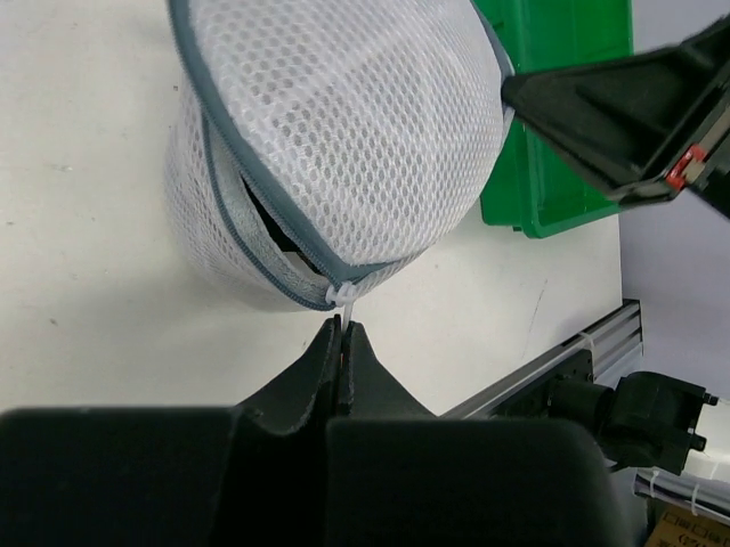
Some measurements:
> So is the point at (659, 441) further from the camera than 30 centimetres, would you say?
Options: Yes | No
Yes
